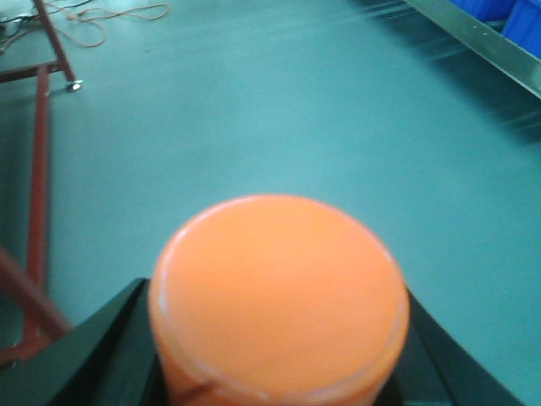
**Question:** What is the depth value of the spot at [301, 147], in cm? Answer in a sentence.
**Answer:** The estimated depth of the spot at [301, 147] from the camera is 162cm.

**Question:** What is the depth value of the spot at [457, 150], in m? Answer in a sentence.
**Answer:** From the lens, the spot at [457, 150] is about 1.56m away.

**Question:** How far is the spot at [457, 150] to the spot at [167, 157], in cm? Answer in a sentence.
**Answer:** The spot at [457, 150] and the spot at [167, 157] sit about 110cm from each other.

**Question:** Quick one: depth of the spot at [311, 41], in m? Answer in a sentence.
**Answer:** The distance between the lens and the spot at [311, 41] is 2.15m.

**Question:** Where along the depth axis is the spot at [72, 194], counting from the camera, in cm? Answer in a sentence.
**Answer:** The distance from the camera to the spot at [72, 194] is 153cm.

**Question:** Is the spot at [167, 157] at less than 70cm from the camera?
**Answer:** No.

